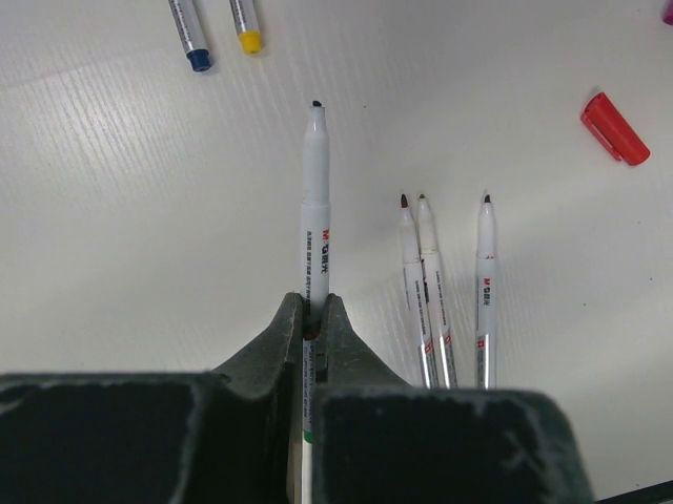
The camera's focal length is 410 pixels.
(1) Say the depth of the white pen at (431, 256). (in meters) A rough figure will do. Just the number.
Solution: 0.22
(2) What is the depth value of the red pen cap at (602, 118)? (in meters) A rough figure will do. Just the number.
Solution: 0.21
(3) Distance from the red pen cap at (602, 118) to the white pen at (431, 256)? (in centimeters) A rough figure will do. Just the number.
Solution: 11
